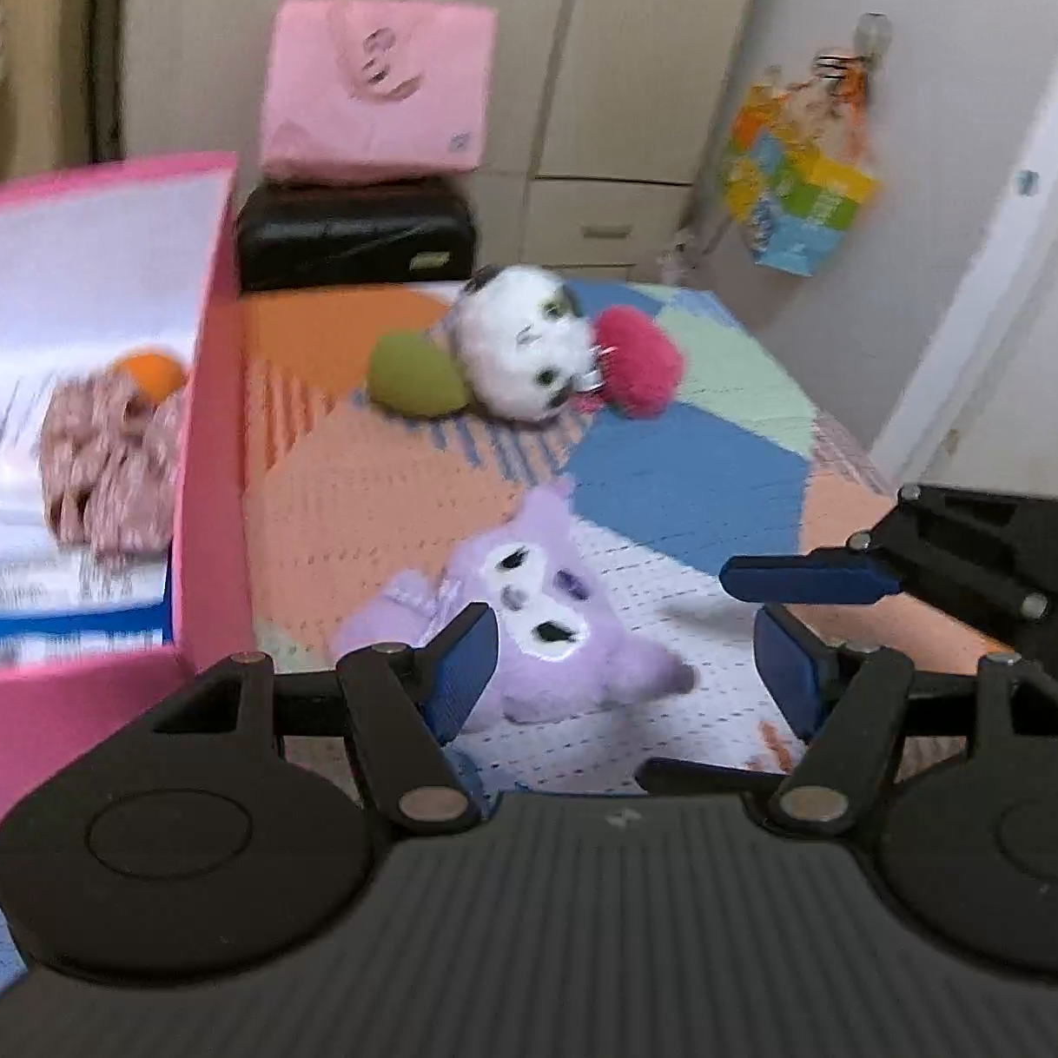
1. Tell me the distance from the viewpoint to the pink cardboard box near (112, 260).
about 26.0 cm
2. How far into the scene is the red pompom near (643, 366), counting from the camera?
about 34.8 cm
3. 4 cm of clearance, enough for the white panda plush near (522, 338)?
no
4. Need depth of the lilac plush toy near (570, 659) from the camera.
about 20.5 cm
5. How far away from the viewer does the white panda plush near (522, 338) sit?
about 29.5 cm
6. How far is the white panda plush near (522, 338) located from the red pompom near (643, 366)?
about 7.8 cm
